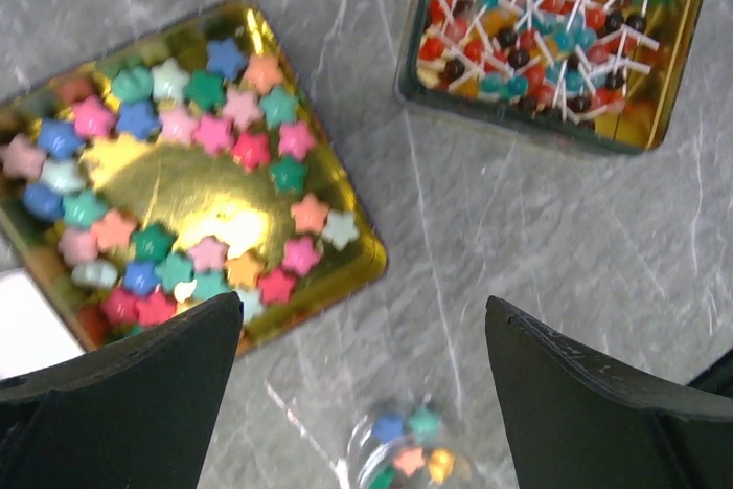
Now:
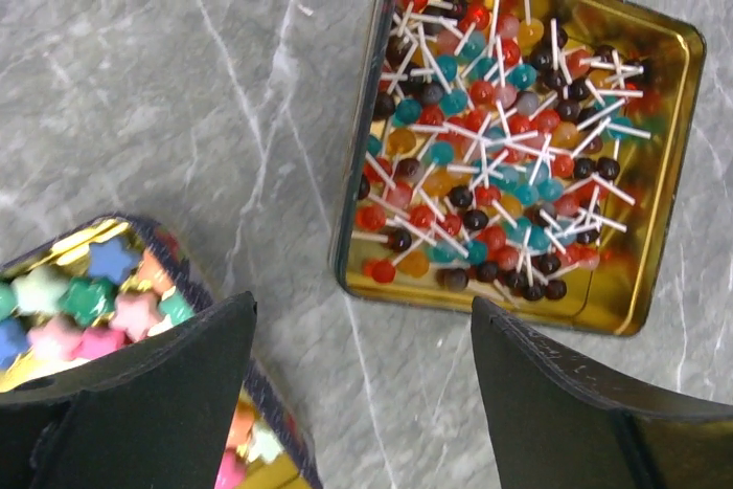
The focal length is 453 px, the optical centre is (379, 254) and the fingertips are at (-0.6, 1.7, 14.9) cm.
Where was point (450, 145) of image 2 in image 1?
out of view
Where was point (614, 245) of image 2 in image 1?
[638, 93]
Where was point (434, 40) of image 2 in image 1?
out of view
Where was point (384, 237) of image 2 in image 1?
[441, 66]
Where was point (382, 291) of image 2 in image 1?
[437, 119]
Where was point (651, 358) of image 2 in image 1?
[668, 208]
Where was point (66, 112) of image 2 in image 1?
out of view
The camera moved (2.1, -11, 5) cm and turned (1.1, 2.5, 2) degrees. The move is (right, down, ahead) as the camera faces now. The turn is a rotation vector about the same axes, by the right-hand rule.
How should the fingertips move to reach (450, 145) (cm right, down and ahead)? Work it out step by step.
Same point in image 1: out of view, so can't triangulate
Depth by eye ≈ 24.8 cm
Right of the camera = (x − centre x) × depth ÷ focal length = (450 − 379) × 24.8 ÷ 453 = 3.9 cm
Down from the camera = (y − centre y) × depth ÷ focal length = (145 − 254) × 24.8 ÷ 453 = -6.0 cm
From the fingertips = (right, down, depth) − fingertips = (3.9, -6.0, 24.8) − (-0.6, 1.7, 14.9) = (4.5, -7.7, 9.9) cm
Between the fingers? no
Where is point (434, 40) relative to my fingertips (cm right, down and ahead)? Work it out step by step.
Same point in image 1: out of view, so can't triangulate
Depth by eye ≈ 24.0 cm
Right of the camera = (x − centre x) × depth ÷ focal length = (434 − 379) × 24.0 ÷ 453 = 2.9 cm
Down from the camera = (y − centre y) × depth ÷ focal length = (40 − 254) × 24.0 ÷ 453 = -11.3 cm
From the fingertips = (right, down, depth) − fingertips = (2.9, -11.3, 24.0) − (-0.6, 1.7, 14.9) = (3.5, -13.0, 9.1) cm
Between the fingers? no
